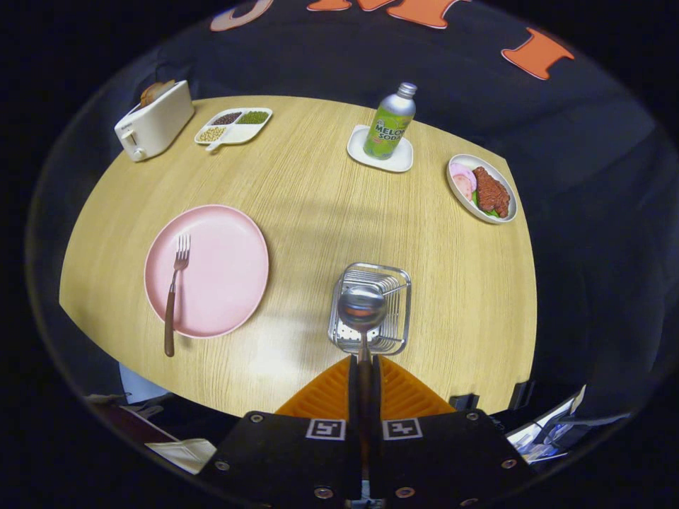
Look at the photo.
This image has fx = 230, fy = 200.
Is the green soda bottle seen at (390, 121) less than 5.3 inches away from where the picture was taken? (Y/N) N
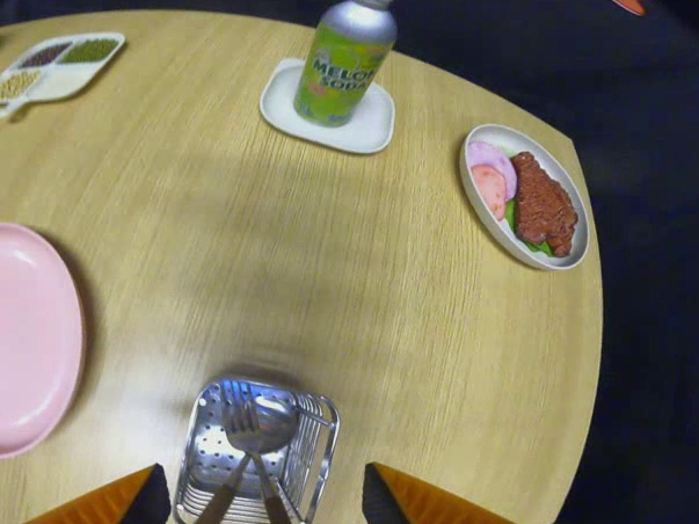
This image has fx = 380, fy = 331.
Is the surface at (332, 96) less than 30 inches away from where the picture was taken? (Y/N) Y
